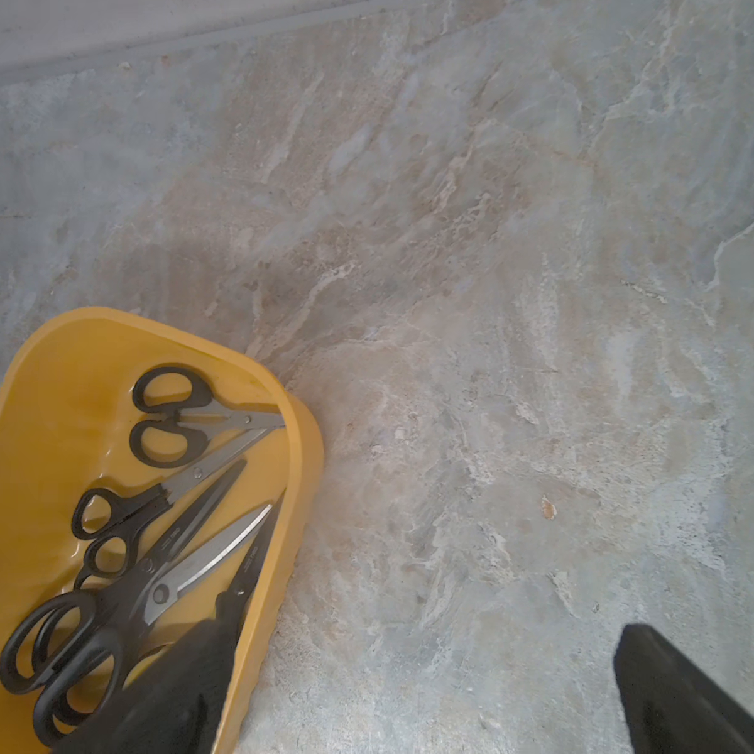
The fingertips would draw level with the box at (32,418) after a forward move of 135 mm.
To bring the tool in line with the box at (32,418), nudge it left.
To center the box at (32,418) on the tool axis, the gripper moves 213 mm left and 25 mm down.
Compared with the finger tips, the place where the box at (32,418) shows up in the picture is higher.
